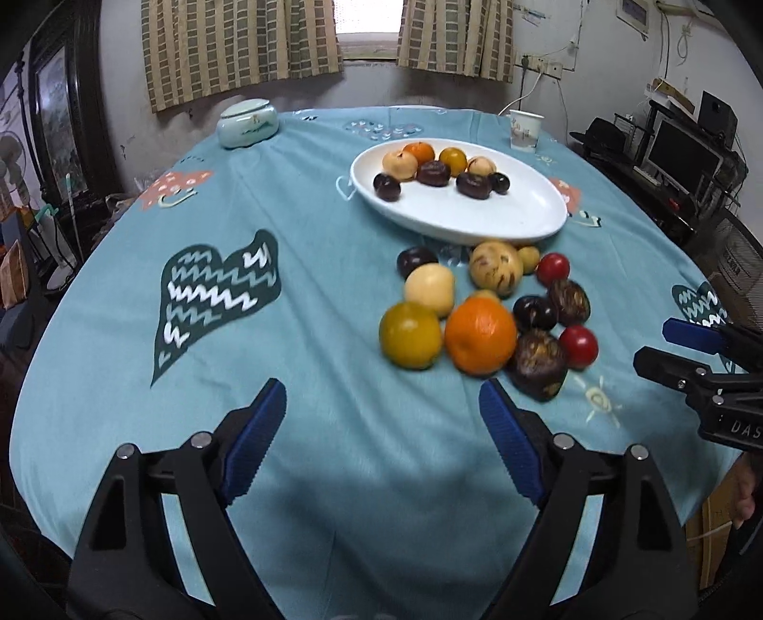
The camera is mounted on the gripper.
Which one, the yellow fruit at x=409, y=328 or the paper cup, is not the leftmost of the two? the paper cup
If the image were displayed upside down on a monitor, which of the yellow fruit at x=409, y=328 or the paper cup would a viewer see further down the screen? the paper cup
Scanning the image right to left, which of the paper cup or the yellow fruit at x=409, y=328 would the arm reach last? the yellow fruit
Would a student be correct in claiming the camera is closer to the paper cup than to the yellow fruit at x=409, y=328? no
Someone ordered these by distance from the lens, farthest first: the yellow fruit at x=409, y=328, then the paper cup. Is that wrong or correct? wrong
Suppose the robot wants the white plate at x=533, y=210 to leave its view as fast as possible. Should it rotate the camera left or right? left
